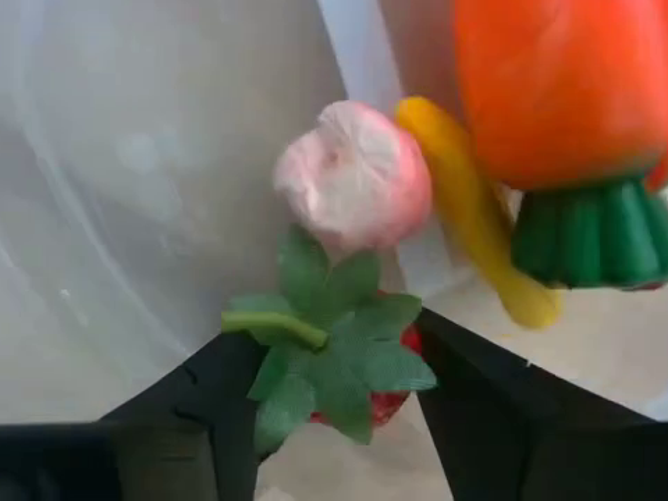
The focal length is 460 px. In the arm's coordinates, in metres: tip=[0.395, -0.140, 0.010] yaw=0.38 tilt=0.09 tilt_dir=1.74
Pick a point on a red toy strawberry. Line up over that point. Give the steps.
Red toy strawberry: at (338, 354)
Spot straight below the gripper: (352, 329)
Error right in the picture ≈ -0.006 m
Error up in the picture ≈ 0.004 m
Picture right, in the arm's axes = (cos(yaw), sin(yaw)) = (cos(0.38), sin(0.38)) = (0.929, 0.371)
Picture up, in the arm's axes = (-sin(yaw), cos(yaw)) = (-0.371, 0.929)
Move = error right * picture right + error up * picture up = -0.006 * (0.929, 0.371) + 0.004 * (-0.371, 0.929) = (-0.007, 0.001) m
Goal = tip + move = (0.395, -0.140) + (-0.007, 0.001) = (0.388, -0.139) m
Distance to move = sqrt((-0.007)^2 + 0.001^2) = 0.007 m
Lined up to begin with (within 0.02 m)? 0.007 < 0.02, so yes
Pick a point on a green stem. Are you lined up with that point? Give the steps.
Green stem: at (600, 234)
Spot straight below the gripper: (352, 329)
Error right in the picture ≈ 0.043 m
Error up in the picture ≈ 0.028 m
Picture right, in the arm's axes = (cos(yaw), sin(yaw)) = (cos(0.38), sin(0.38)) = (0.929, 0.371)
Picture up, in the arm's axes = (-sin(yaw), cos(yaw)) = (-0.371, 0.929)
Move = error right * picture right + error up * picture up = 0.043 * (0.929, 0.371) + 0.028 * (-0.371, 0.929) = (0.030, 0.042) m
Goal = tip + move = (0.395, -0.140) + (0.030, 0.042) = (0.425, -0.098) m
Distance to move = sqrt(0.030^2 + 0.042^2) = 0.052 m
Lined up (within 0.02 m)? 0.052 >= 0.02, so no
